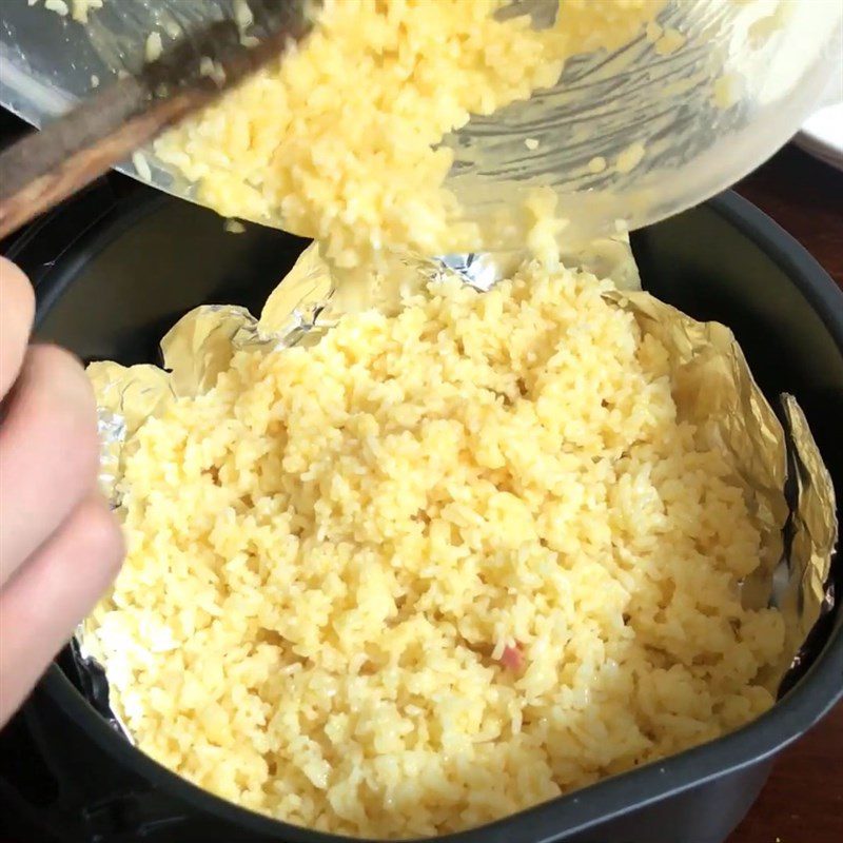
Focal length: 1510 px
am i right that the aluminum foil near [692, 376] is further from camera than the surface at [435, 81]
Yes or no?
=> Yes
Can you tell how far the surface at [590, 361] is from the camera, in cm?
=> Around 38.7 cm
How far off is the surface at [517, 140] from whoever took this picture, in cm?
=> Around 34.4 cm
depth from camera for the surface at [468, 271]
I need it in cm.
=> Around 41.5 cm
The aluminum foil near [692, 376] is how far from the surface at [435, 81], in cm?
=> Around 10.9 cm
